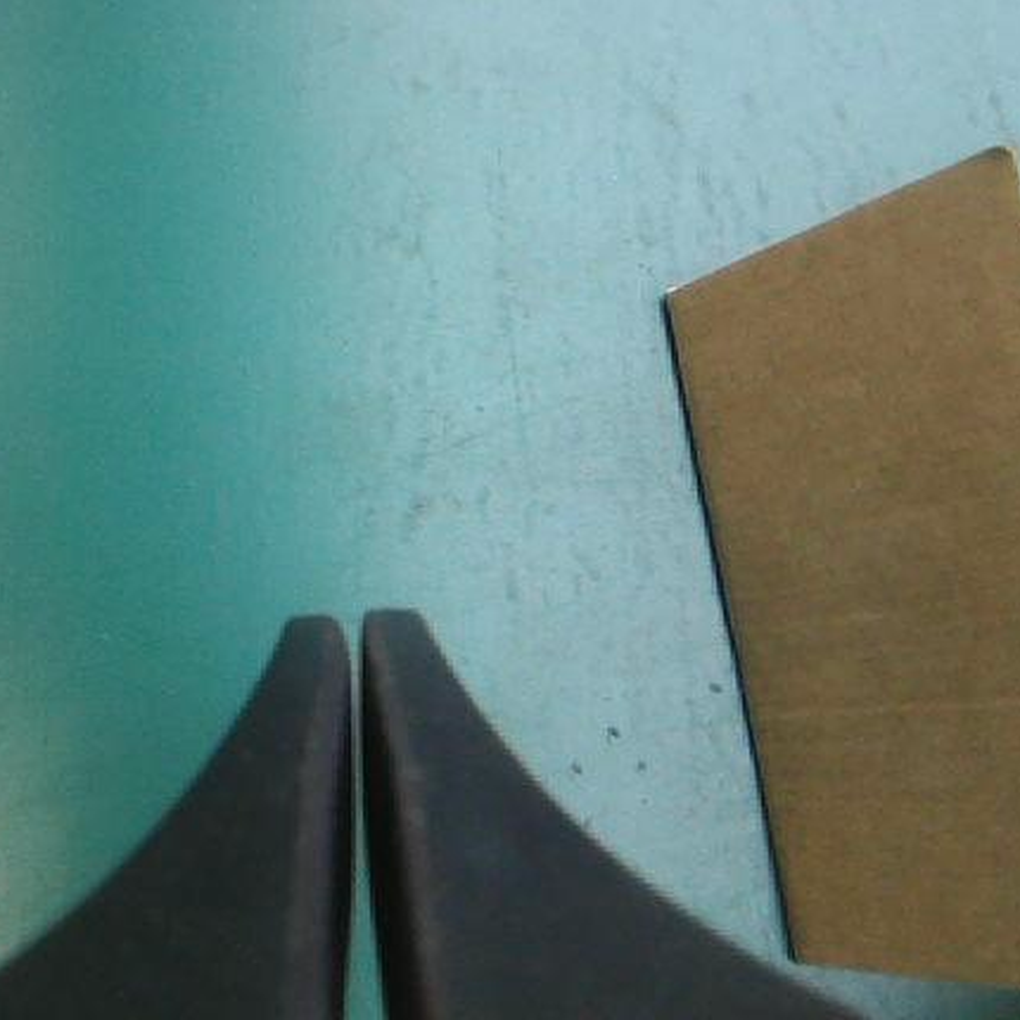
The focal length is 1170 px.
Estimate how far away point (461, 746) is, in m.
0.09
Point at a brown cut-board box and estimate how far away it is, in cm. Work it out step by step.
Location: (902, 428)
Opposite edges: (889, 195), (889, 969)
Span in pixels = 969 - 195 = 774 px
True span ~ 17.6 cm
Depth = focal length * true span / span in pixels = 1170 * 17.6 / 774 = 26.6 cm
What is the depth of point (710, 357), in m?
0.32
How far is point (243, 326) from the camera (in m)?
0.34
